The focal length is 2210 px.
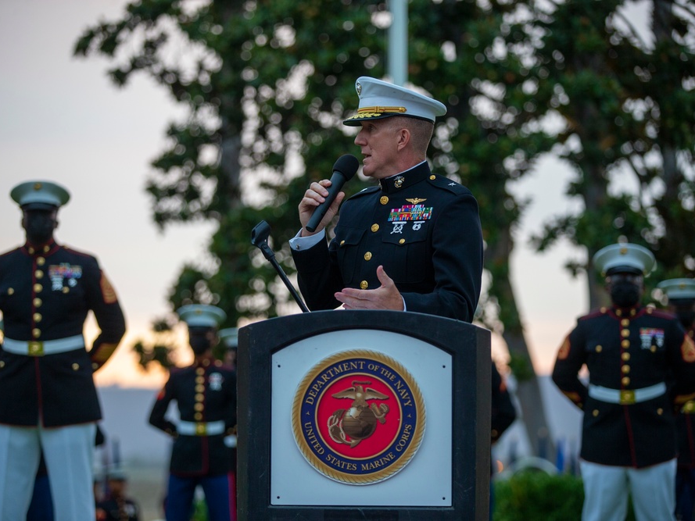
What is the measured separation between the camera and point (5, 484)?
38.5 ft

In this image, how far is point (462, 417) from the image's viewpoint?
5.62m

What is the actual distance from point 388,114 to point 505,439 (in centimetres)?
2748

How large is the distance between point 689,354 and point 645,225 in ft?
37.0

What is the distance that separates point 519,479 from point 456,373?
18.9m

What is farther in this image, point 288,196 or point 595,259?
point 288,196

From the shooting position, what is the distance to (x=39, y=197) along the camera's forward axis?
12740 millimetres

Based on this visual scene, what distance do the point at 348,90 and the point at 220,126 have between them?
5.23m

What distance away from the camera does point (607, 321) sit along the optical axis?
1485 centimetres

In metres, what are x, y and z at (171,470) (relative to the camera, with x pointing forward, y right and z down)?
(18.83, -1.50, 1.79)

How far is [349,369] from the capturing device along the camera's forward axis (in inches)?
222

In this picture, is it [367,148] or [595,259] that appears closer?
[367,148]

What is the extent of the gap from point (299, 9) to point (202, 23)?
12.0ft

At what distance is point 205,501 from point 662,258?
8.52m

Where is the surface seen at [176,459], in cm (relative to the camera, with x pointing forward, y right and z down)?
(1883, -146, 170)

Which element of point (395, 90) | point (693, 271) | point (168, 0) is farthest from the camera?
point (168, 0)

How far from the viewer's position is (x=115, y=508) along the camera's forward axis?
24196 mm

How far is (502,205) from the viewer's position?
2660 centimetres

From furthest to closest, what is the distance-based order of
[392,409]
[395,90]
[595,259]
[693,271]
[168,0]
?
[168,0], [693,271], [595,259], [395,90], [392,409]

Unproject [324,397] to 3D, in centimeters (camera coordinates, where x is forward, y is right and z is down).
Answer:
(565, -6, 35)

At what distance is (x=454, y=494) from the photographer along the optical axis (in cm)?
558

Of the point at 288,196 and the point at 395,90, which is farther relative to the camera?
the point at 288,196

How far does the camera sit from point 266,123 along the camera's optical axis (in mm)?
28050
